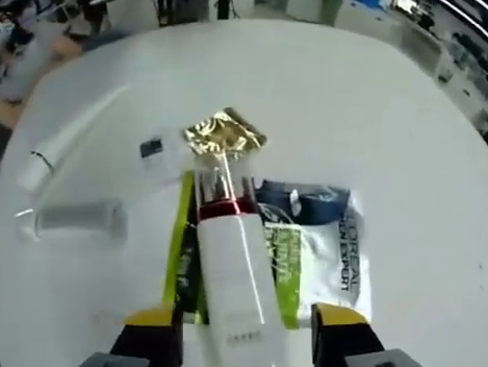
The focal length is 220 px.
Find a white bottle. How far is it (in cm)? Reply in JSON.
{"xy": [248, 333], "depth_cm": 10.6}
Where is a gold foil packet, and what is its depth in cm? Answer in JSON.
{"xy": [225, 133], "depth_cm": 20.9}
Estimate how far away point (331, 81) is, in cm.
28.8
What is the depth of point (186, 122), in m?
0.214
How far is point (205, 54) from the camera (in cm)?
29.0
